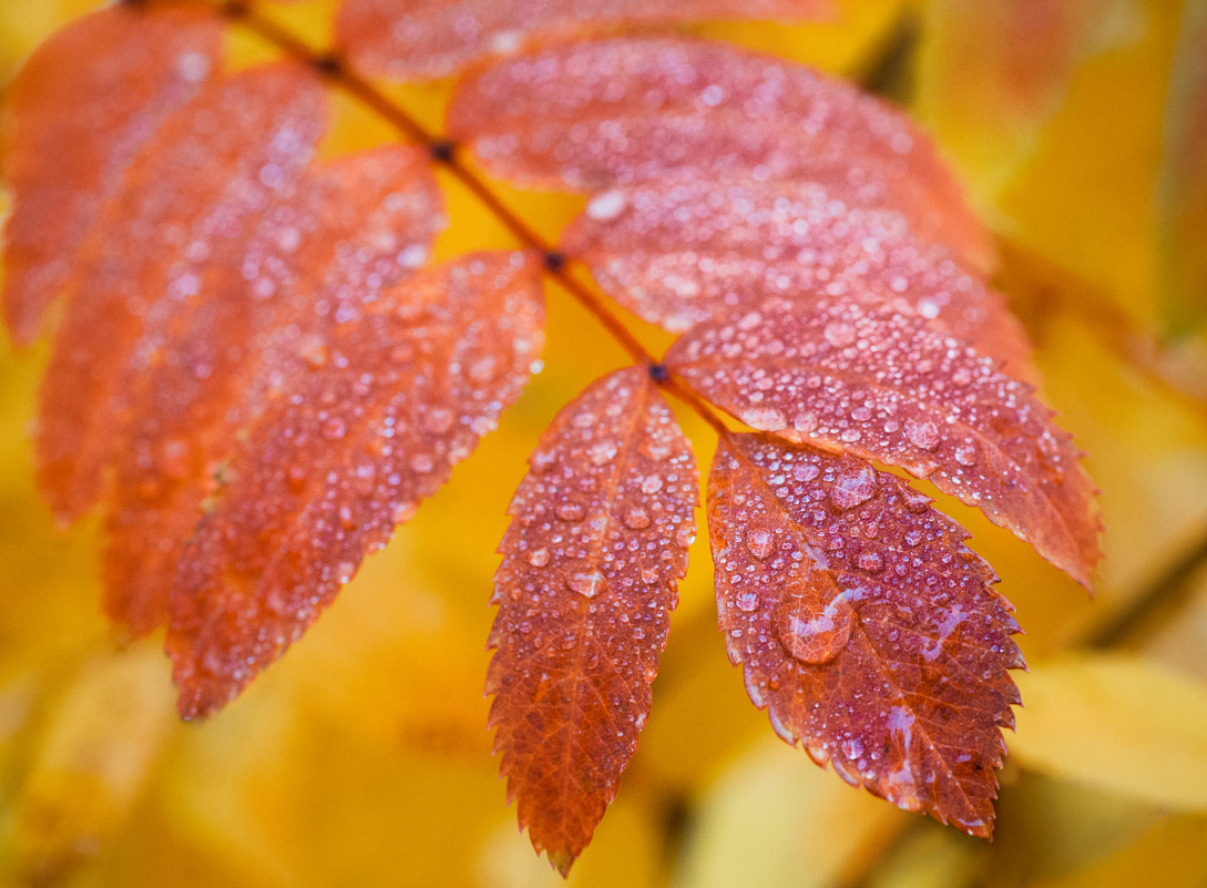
need distance the red leaflet at (705,124) to the large water droplet at (815,628)
(Unit: mm)
=> I get 55 millimeters.
From the spot at (456,557), how far is the spot at (901,590), in mm?
=> It's about 75 millimeters.
Please determine how far apart the spot at (1176,580) and the spot at (436,155) are. (Unit: mm)
=> Estimated: 98 millimeters.
Distance of the red leaflet at (705,124) from camera < 210 millimeters? (yes/no)
=> Yes.
Say the depth of the large water droplet at (815,628). (Unit: mm)
=> Close to 66 millimeters.
Give the depth of the spot at (901,590) relative to the camera. (Unit: mm)
=> It's roughly 66 millimeters from the lens.
